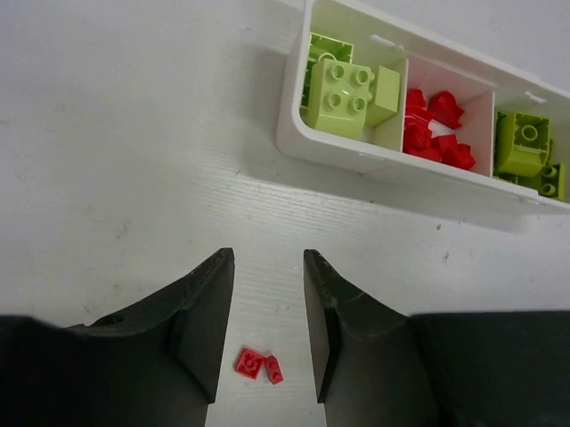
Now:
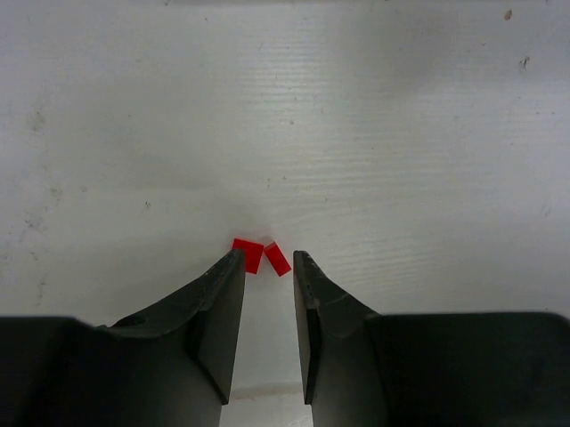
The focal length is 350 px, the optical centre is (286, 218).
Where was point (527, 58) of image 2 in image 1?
[448, 254]
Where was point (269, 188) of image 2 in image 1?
[276, 313]
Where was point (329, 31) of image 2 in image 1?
[335, 214]
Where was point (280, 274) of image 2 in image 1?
[275, 383]
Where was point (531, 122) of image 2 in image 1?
[448, 295]
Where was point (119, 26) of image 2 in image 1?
[202, 181]
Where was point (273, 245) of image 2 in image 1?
[272, 357]
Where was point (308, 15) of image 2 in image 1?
[324, 201]
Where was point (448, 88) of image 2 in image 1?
[402, 264]
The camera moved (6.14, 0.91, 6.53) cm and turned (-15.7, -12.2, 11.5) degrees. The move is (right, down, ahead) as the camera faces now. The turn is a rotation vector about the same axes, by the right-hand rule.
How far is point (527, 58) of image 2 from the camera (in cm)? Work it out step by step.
In image 1: (448, 254)
Lens distortion: small
Corrected for the turn = (448, 254) rotated by (15.7, 12.2, -11.5) degrees = (550, 109)
Parallax in y = 109 - 58 = 51 px
Pixels from centre = 109 - 218 = -109 px
Depth = (focal length · move down - pixels from centre · move ahead) / parallax = (350 · 0.91 - (-109) · 6.53) / 51 = (318.5 - (-711.77)) / 51 = 1030.27 / 51 = 20.2 cm
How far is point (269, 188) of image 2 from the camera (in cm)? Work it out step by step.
In image 1: (276, 313)
Lens distortion: small
Corrected for the turn = (276, 313) rotated by (15.7, 12.2, -11.5) degrees = (360, 209)
Parallax in x = 360 - 269 = 91 px
Pixels from centre = 360 - 286 = 74 px
Depth = (focal length · move right - pixels from centre · move ahead) / parallax = (350 · 6.14 - 74 · 6.53) / 91 = (2149 - 483.22) / 91 = 1665.78 / 91 = 18.3 cm
